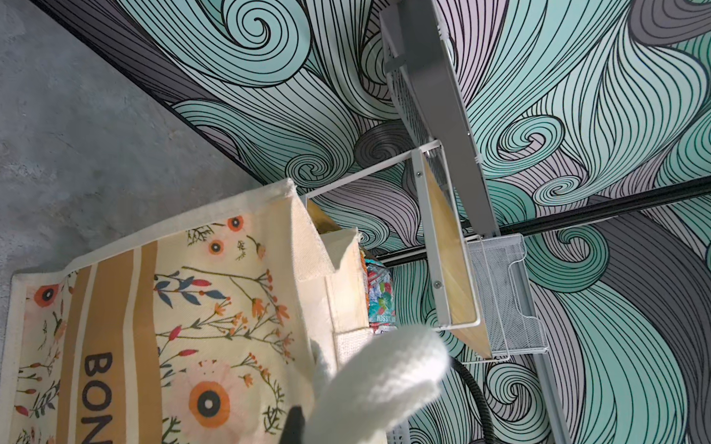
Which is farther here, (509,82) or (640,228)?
(640,228)

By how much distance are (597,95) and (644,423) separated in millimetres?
617

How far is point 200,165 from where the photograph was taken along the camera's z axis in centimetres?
52.7

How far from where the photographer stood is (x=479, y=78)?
0.548m

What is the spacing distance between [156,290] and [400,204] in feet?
2.266

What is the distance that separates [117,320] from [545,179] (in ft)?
2.740

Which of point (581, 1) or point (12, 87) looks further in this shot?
point (581, 1)

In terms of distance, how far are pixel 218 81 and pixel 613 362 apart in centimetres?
96.1

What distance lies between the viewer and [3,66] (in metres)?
0.306

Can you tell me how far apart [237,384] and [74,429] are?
13.2 centimetres

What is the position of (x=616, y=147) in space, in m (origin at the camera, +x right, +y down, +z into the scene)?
(0.504, -0.135, 0.723)

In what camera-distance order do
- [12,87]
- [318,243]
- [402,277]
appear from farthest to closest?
[402,277] > [12,87] > [318,243]

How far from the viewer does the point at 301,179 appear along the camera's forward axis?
737 millimetres

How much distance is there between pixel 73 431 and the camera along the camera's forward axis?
200 millimetres

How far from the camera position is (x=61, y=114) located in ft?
1.141

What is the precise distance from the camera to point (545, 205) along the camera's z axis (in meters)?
0.889

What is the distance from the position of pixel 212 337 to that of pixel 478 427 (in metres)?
0.841

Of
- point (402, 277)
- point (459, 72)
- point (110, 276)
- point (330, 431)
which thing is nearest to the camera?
point (330, 431)

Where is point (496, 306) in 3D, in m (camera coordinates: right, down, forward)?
(0.338, 0.197, 0.855)

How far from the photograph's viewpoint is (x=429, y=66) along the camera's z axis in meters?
0.343

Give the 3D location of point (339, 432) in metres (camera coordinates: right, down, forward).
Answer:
(-0.004, 0.046, 0.076)

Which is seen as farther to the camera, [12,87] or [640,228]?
[640,228]

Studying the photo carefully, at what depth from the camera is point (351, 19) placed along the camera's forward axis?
1.491ft
